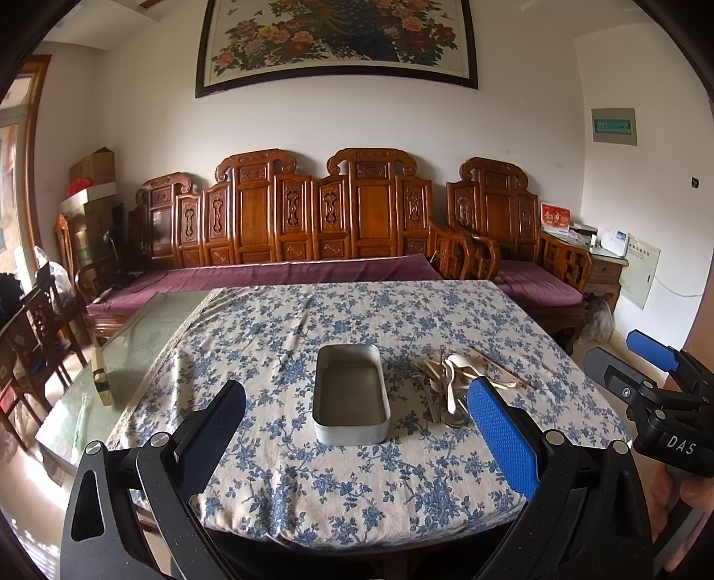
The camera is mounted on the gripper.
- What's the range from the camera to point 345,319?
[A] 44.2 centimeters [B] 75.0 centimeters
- [B]
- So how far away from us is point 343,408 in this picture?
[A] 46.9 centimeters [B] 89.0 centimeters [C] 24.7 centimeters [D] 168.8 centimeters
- [A]
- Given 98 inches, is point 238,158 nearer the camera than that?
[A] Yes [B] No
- [A]
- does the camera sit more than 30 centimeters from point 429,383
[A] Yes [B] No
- [A]
